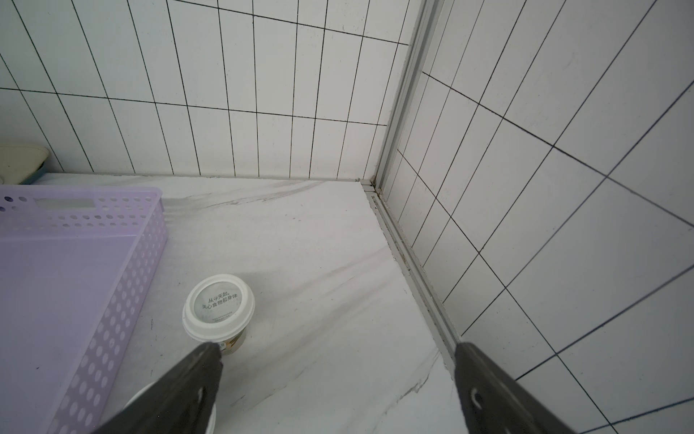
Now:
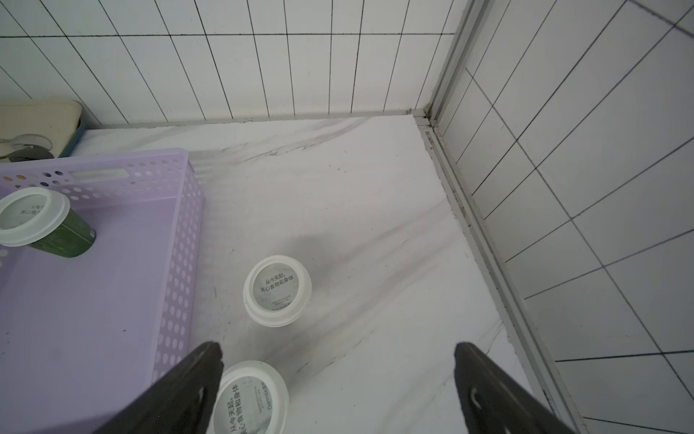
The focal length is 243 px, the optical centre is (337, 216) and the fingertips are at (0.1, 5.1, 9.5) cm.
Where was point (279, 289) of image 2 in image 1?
[221, 306]
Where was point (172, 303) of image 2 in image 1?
[108, 328]
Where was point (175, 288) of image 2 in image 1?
[116, 313]
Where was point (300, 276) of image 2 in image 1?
[244, 294]
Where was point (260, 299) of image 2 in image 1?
[200, 315]
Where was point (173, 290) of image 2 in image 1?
[112, 315]
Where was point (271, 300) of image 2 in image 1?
[212, 317]
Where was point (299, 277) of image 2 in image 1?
[243, 295]
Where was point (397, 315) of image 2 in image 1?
[341, 345]
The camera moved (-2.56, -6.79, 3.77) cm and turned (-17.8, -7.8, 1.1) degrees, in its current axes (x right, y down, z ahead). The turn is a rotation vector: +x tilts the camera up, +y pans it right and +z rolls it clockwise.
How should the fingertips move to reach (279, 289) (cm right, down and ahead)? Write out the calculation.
In image 1: (221, 306)
Lens distortion: small
Corrected for the turn = (221, 306) rotated by (17.8, 7.8, -1.1) degrees = (266, 226)
Parallax in y = 226 - 289 = -63 px
Pixels from centre = 226 - 216 = 10 px
Depth = (focal length * move down - pixels from centre * move ahead) / parallax = (243 * (-6.79) - 10 * 3.77) / (-63) = (-1649.97 - 37.7) / (-63) = -1687.67 / (-63) = 26.8 cm
Right of the camera ≈ -6.4 cm
Down from the camera ≈ 7.4 cm
Offset = (right, down, depth) - fingertips = (-6.4, 7.4, 26.8) - (0.1, 5.1, 9.5) = (-6.5, 2.3, 17.3) cm
Would the fingertips close on that exact spot? no
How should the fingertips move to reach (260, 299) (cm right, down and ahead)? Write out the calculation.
In image 1: (200, 315)
Lens distortion: small
Corrected for the turn = (200, 315) rotated by (17.8, 7.8, -1.1) degrees = (250, 233)
Parallax in y = 233 - 299 = -66 px
Pixels from centre = 233 - 216 = 17 px
Depth = (focal length * move down - pixels from centre * move ahead) / parallax = (243 * (-6.79) - 17 * 3.77) / (-66) = (-1649.97 - 64.09) / (-66) = -1714.06 / (-66) = 26.0 cm
Right of the camera ≈ -8.2 cm
Down from the camera ≈ 8.2 cm
Offset = (right, down, depth) - fingertips = (-8.2, 8.2, 26.0) - (0.1, 5.1, 9.5) = (-8.3, 3.1, 16.5) cm
Would the fingertips close on that exact spot? no
